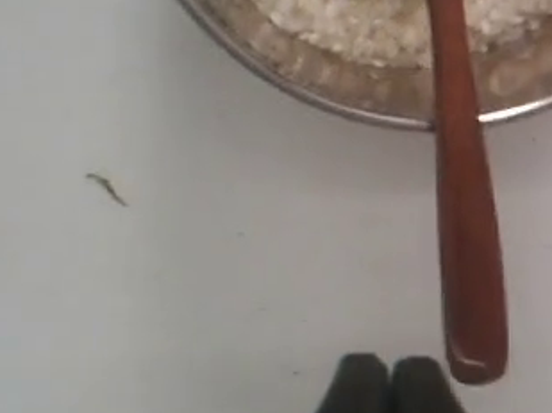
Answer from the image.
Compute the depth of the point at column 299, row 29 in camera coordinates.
0.215 meters.
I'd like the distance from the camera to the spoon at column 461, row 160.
0.200 meters.
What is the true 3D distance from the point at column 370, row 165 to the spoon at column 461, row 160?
0.079 meters.
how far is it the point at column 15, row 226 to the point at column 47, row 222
0.009 meters.
